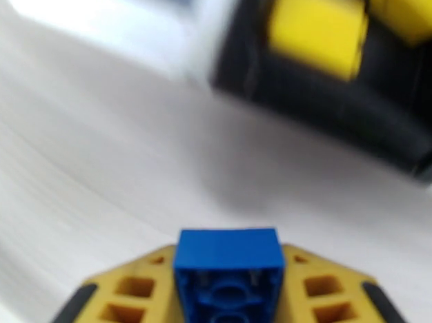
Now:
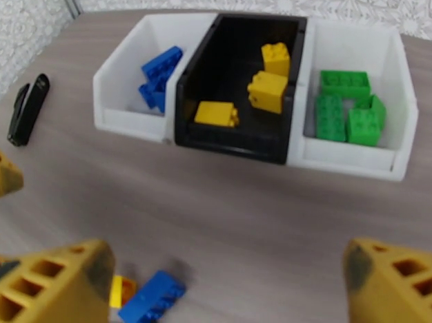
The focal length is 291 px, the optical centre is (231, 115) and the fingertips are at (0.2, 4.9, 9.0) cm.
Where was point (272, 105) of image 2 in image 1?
[407, 26]
